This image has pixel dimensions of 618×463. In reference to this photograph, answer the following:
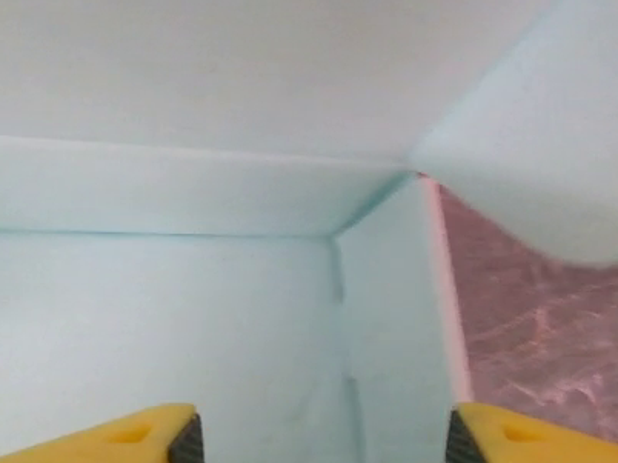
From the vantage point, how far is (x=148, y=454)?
0.245 feet

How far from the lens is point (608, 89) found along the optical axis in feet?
0.283

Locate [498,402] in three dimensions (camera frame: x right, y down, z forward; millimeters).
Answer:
(76, 68, 240)

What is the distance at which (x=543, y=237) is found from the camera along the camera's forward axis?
11.1cm

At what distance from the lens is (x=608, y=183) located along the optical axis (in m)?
0.095

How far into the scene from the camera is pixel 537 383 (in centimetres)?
24.0

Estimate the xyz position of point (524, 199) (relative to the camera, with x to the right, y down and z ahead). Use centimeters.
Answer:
(4.0, -0.6, 11.0)

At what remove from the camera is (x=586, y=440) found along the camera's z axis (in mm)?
77

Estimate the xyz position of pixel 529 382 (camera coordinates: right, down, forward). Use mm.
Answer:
(88, 60, 241)

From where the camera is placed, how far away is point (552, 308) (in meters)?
0.248

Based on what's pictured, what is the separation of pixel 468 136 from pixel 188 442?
7.2 centimetres

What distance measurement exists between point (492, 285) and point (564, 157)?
16.3 cm

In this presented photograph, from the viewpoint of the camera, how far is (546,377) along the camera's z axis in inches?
9.46

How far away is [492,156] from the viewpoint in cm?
11.0

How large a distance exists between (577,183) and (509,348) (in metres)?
0.161
